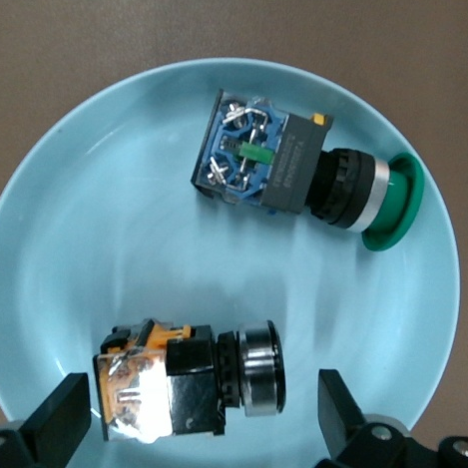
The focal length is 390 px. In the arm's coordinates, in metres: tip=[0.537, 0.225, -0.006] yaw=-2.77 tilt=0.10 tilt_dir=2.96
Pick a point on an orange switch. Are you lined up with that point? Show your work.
Orange switch: at (183, 381)
Going straight down, the gripper lands at: (206, 379)
Error right in the image ≈ -0.009 m
Error up in the image ≈ 0.016 m
Image right, in the arm's axes = (cos(yaw), sin(yaw)) = (cos(-2.77), sin(-2.77)) = (-0.932, -0.363)
Image up, in the arm's axes = (-sin(yaw), cos(yaw)) = (0.363, -0.932)
Move = error right × image right + error up × image up = -0.009 × (-0.932, -0.363) + 0.016 × (0.363, -0.932) = (0.014, -0.012) m
New position = tip + move = (0.537, 0.225) + (0.014, -0.012) = (0.551, 0.213) m
Length of the move = √(0.014² + (-0.012)²) = 0.018 m
Lined up (within 0.02 m)? 0.018 < 0.02, so yes
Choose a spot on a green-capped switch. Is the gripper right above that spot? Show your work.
Green-capped switch: at (292, 173)
Going straight down, the gripper lands at: (206, 379)
Error right in the image ≈ 0.030 m
Error up in the image ≈ 0.086 m
Image right, in the arm's axes = (cos(yaw), sin(yaw)) = (cos(-2.77), sin(-2.77)) = (-0.932, -0.363)
Image up, in the arm's axes = (-sin(yaw), cos(yaw)) = (0.363, -0.932)
Move = error right × image right + error up × image up = 0.030 × (-0.932, -0.363) + 0.086 × (0.363, -0.932) = (0.003, -0.091) m
New position = tip + move = (0.537, 0.225) + (0.003, -0.091) = (0.540, 0.134) m
Length of the move = √(0.003² + (-0.091)²) = 0.091 m
Lined up (within 0.02 m)? 0.091 ≥ 0.02, so no
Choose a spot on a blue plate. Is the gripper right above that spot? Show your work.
Blue plate: at (59, 239)
Going straight down, the gripper lands at: (206, 379)
Error right in the image ≈ -0.056 m
Error up in the image ≈ 0.062 m
Image right, in the arm's axes = (cos(yaw), sin(yaw)) = (cos(-2.77), sin(-2.77)) = (-0.932, -0.363)
Image up, in the arm's axes = (-sin(yaw), cos(yaw)) = (0.363, -0.932)
Move = error right × image right + error up × image up = -0.056 × (-0.932, -0.363) + 0.062 × (0.363, -0.932) = (0.075, -0.037) m
New position = tip + move = (0.537, 0.225) + (0.075, -0.037) = (0.612, 0.188) m
Length of the move = √(0.075² + (-0.037)²) = 0.084 m
Lined up (within 0.02 m)? 0.084 ≥ 0.02, so no
